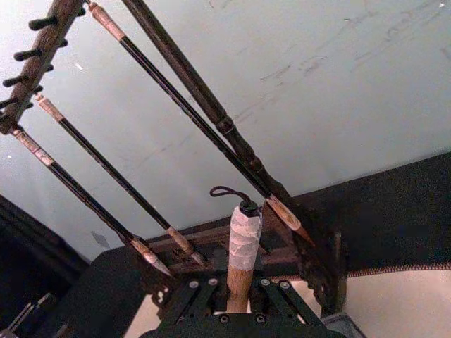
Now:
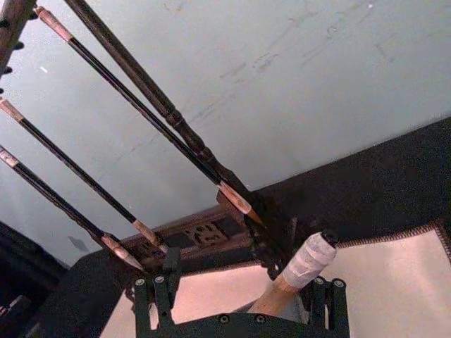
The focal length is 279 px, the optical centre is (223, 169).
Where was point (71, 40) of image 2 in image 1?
[123, 39]
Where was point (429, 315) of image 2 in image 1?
out of view
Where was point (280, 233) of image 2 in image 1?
[326, 250]
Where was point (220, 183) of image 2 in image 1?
[269, 196]
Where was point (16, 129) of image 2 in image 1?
[48, 124]
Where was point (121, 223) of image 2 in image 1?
[148, 224]
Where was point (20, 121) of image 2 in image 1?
[60, 121]
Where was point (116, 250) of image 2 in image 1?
[145, 254]
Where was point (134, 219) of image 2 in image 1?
[168, 225]
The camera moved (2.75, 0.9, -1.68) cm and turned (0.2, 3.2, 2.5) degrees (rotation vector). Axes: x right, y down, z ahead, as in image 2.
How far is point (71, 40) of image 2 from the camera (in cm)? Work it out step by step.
Match in image 1: (123, 39)
Lens distortion: small
Corrected for the turn = (123, 39) rotated by (-0.2, -3.2, -2.5) degrees = (99, 42)
Disparity in x = 99 - 71 = 28 px
Pixels from centre = 99 - 223 = -124 px
Depth = (focal length * move right - pixels from centre * move ahead) / disparity = (279 * 2.75 - (-124) * (-1.68)) / 28 = (767.25 - 208.32) / 28 = 558.93 / 28 = 20.0 cm
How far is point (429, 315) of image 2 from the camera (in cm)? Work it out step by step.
Match in image 1: out of view, so can't triangulate
Depth by eye ≈ 19.3 cm
